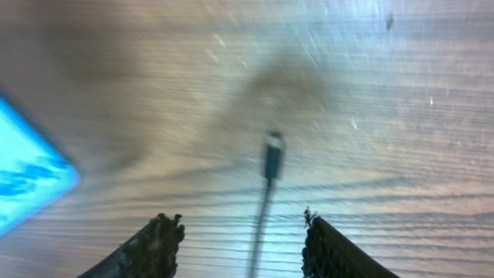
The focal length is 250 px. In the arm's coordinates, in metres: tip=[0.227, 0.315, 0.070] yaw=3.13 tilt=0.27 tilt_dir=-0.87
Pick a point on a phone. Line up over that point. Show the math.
Phone: at (38, 172)
Going straight down, the gripper lands at: (266, 163)
Gap right in the picture ≈ -0.084 m
Gap up in the picture ≈ 0.018 m, ignoring height (the point only appears below the landing spot because of the viewpoint)
Picture right, in the arm's axes = (cos(yaw), sin(yaw)) = (cos(3.13), sin(3.13)) = (-1.000, 0.012)
Picture up, in the arm's axes = (-sin(yaw), cos(yaw)) = (-0.012, -1.000)
Move = gap right × picture right + gap up × picture up = -0.084 × (-1.000, 0.012) + 0.018 × (-0.012, -1.000) = (0.084, -0.019) m
New position = tip + move = (0.227, 0.315) + (0.084, -0.019) = (0.311, 0.296) m
Distance to move = √(0.084² + (-0.019)²) = 0.086 m
Lined up before the move (within 0.02 m)? 0.086 ≥ 0.02, so no
